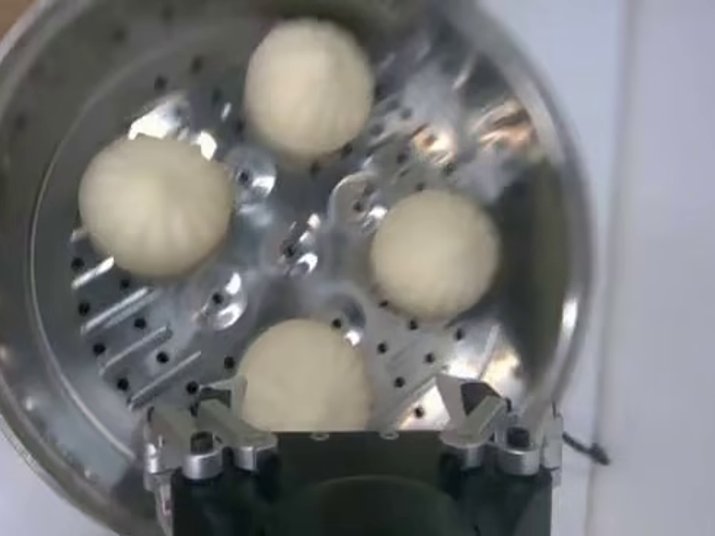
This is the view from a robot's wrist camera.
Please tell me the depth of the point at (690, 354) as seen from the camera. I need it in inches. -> Measured from the camera, the point at (690, 354) is 20.4 inches away.
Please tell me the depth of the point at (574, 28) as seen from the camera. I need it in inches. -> Measured from the camera, the point at (574, 28) is 21.4 inches away.
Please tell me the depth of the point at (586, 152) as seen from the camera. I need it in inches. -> Measured from the camera, the point at (586, 152) is 20.6 inches away.
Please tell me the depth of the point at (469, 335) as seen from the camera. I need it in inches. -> Measured from the camera, the point at (469, 335) is 12.0 inches away.
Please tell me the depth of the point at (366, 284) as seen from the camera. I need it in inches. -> Measured from the camera, the point at (366, 284) is 11.7 inches away.
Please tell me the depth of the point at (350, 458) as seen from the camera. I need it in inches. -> Measured from the camera, the point at (350, 458) is 5.9 inches away.
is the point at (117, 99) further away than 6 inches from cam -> Yes
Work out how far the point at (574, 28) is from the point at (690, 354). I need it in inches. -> The estimated distance from the point at (690, 354) to the point at (574, 28) is 14.5 inches.
